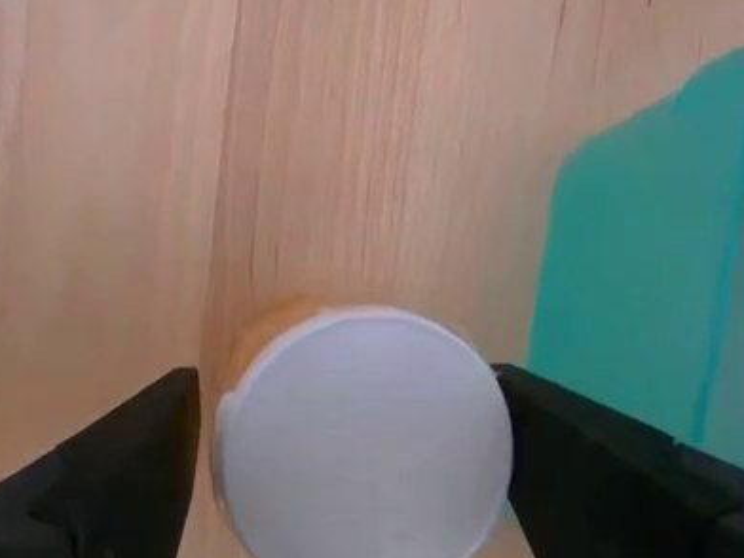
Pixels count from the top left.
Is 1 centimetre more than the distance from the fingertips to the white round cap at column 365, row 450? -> no
